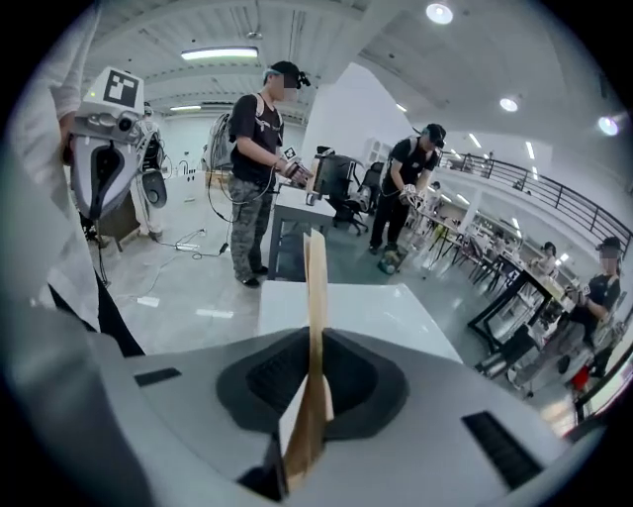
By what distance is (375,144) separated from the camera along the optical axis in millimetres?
3052

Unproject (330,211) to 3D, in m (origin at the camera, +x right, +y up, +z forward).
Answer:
(0.092, 0.289, 1.006)

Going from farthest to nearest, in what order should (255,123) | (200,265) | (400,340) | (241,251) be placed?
(200,265) → (241,251) → (255,123) → (400,340)

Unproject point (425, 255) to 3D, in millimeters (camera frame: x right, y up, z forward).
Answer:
(1859, -47, 2238)

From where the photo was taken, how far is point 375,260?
5.298 feet

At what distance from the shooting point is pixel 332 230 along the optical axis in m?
2.071

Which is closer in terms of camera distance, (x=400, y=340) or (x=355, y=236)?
(x=400, y=340)

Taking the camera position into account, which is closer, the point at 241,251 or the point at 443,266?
the point at 241,251

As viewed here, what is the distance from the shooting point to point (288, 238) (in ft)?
4.061

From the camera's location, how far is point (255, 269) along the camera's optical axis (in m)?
1.371

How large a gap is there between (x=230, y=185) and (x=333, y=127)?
3.102 metres

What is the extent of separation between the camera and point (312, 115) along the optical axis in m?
2.103

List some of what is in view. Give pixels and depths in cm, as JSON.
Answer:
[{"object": "counter", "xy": [370, 315], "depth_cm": 30.2}, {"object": "stick", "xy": [316, 298], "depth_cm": 11.9}]

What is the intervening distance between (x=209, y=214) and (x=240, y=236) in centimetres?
184.1

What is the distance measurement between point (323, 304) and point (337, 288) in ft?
0.770

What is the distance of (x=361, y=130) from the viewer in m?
2.816

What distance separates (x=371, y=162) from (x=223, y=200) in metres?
3.571

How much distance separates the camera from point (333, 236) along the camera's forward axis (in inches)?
75.30
